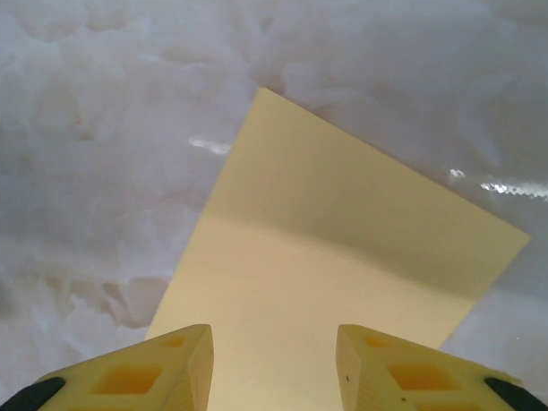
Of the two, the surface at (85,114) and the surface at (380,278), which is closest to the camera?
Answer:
the surface at (380,278)
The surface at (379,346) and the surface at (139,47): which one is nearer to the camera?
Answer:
the surface at (379,346)
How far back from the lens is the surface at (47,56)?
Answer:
approximately 147 mm
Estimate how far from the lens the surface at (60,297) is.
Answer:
approximately 169 mm
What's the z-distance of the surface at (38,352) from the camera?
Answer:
approximately 182 mm
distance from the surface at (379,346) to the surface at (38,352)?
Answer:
approximately 187 mm
